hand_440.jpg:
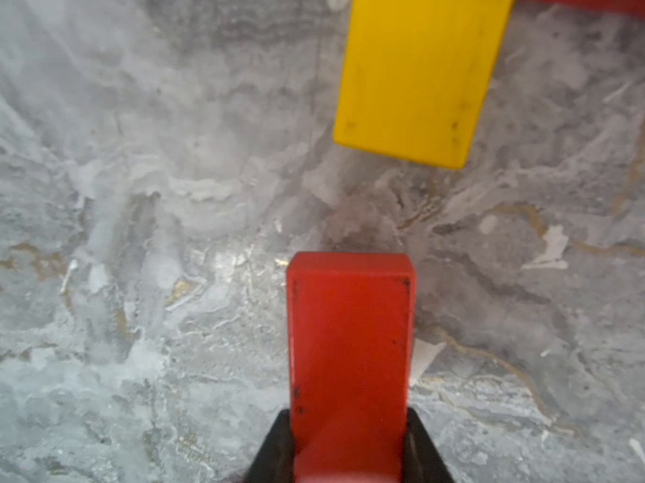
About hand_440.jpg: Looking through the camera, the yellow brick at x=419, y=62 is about 0.06 m away.
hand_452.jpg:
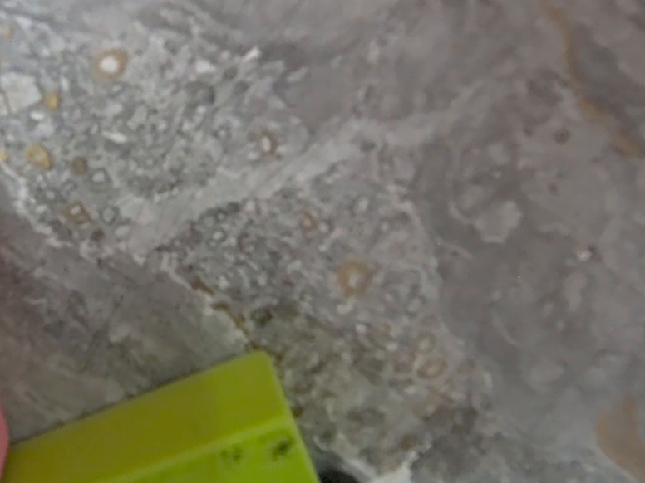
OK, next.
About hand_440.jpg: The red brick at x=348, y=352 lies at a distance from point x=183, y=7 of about 0.08 m.
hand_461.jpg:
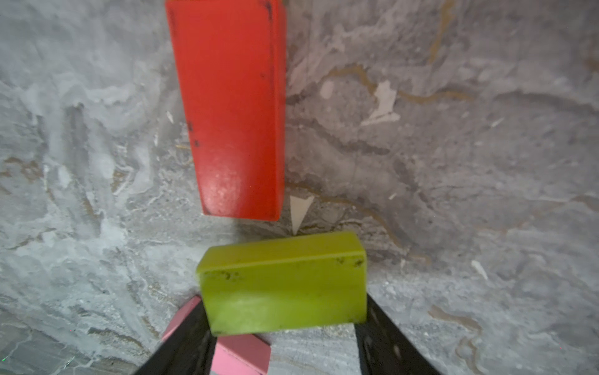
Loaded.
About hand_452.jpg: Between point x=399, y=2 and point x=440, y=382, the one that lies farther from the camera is point x=440, y=382.
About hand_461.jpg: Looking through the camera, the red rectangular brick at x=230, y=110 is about 0.06 m away.
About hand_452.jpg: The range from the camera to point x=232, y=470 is 0.08 m.
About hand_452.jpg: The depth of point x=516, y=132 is 0.09 m.
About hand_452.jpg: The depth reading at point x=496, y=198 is 0.09 m.
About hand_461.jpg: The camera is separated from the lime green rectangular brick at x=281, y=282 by 0.07 m.
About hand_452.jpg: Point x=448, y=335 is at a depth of 0.10 m.
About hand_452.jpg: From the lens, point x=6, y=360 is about 0.08 m away.
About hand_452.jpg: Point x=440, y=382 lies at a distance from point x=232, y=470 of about 0.04 m.
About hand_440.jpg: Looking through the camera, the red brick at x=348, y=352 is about 0.07 m away.
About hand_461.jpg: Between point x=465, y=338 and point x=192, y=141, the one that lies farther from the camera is point x=465, y=338.
